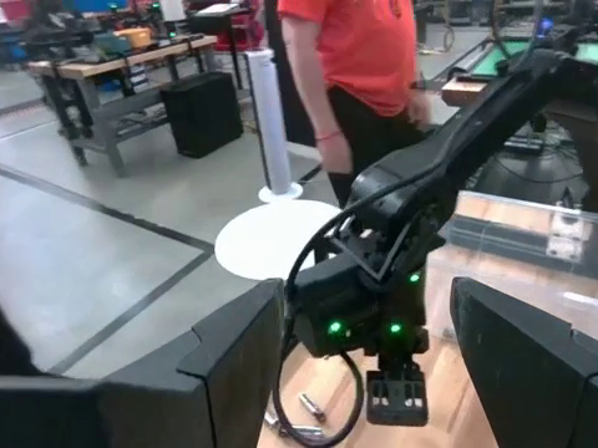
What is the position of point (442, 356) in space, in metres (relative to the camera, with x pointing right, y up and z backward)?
(0.196, -0.181, -0.531)

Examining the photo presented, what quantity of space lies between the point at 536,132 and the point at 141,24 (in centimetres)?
334.3

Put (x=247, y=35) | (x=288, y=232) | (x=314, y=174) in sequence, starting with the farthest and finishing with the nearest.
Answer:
(x=247, y=35) → (x=314, y=174) → (x=288, y=232)

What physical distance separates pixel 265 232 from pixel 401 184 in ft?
3.08

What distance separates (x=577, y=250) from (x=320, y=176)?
262.2 cm

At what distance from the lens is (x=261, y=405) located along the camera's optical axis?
8.6 centimetres

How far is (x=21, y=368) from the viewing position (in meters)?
1.39

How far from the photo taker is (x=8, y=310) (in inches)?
86.93

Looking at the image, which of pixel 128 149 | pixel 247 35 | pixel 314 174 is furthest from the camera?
pixel 247 35

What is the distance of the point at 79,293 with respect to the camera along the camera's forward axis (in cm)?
226.0

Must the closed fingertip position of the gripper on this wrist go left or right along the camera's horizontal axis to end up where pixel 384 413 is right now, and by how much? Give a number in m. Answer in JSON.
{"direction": "right", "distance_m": 0.056}

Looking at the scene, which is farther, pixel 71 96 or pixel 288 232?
pixel 71 96

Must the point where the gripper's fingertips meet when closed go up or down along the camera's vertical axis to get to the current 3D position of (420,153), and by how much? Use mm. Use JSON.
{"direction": "up", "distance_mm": 80}

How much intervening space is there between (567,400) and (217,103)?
12.743 ft

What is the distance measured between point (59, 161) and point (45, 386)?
179.91 inches

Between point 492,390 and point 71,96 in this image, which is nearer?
point 492,390

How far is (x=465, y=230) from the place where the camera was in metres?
0.73

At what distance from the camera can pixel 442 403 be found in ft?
1.56

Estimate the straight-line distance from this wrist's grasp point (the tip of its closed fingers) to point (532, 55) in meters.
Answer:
0.36

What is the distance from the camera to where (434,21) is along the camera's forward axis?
5638 mm

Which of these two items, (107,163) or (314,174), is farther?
(107,163)

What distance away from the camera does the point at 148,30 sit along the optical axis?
3.46 m

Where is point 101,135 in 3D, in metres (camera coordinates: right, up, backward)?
(-1.603, 0.728, -3.448)

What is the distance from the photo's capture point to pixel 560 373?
60 millimetres

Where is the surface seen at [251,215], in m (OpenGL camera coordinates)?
(-0.151, 0.026, -1.328)

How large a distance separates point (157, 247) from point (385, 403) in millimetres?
2390

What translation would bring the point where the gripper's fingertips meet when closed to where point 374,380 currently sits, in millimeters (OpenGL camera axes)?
(53, -131, -274)
